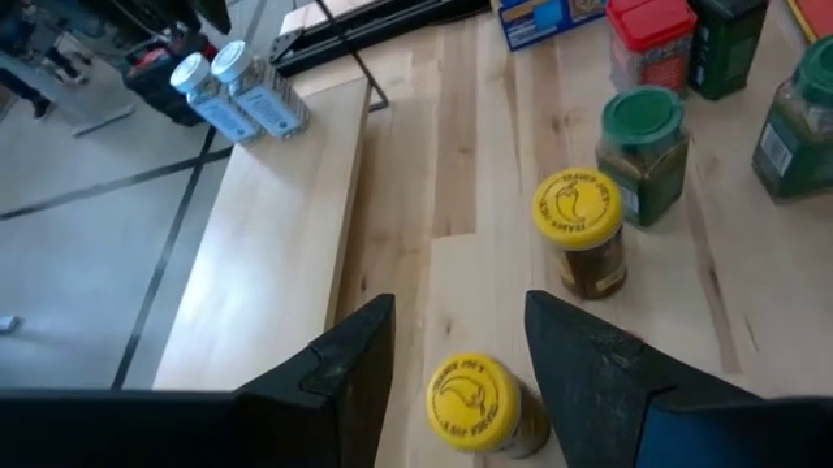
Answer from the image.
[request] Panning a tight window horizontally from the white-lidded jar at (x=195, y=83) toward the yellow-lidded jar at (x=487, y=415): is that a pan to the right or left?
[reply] Right.
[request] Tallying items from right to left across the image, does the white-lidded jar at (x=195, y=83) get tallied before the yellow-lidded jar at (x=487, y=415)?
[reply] No.
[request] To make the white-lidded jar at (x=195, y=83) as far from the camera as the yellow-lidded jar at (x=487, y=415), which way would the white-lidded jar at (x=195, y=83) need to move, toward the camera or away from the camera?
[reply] Toward the camera.
